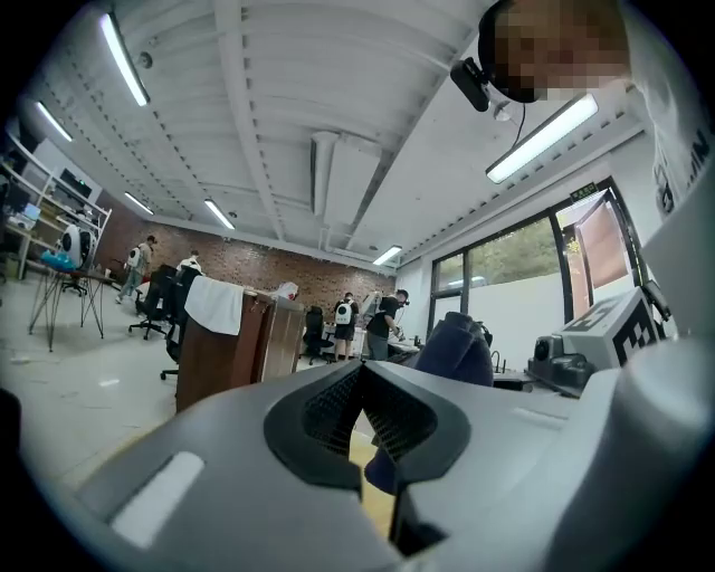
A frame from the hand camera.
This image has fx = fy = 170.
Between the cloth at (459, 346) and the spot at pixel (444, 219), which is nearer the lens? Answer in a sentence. In this photo, of the spot at pixel (444, 219) and the cloth at (459, 346), the one closer to the camera is the cloth at (459, 346).
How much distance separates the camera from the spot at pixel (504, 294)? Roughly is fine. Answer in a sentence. Seen from the camera, the spot at pixel (504, 294) lies at a depth of 2.0 meters.
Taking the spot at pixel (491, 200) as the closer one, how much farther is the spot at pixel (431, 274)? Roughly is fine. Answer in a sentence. The spot at pixel (431, 274) is more remote from the camera than the spot at pixel (491, 200) by 1.7 meters.
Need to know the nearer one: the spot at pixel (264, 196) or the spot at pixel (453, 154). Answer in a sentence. Between the spot at pixel (453, 154) and the spot at pixel (264, 196), the nearer to the camera turns out to be the spot at pixel (453, 154).
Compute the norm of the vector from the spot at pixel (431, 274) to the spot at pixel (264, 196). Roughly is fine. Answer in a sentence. The actual distance between the spot at pixel (431, 274) and the spot at pixel (264, 196) is close to 3.7 meters.
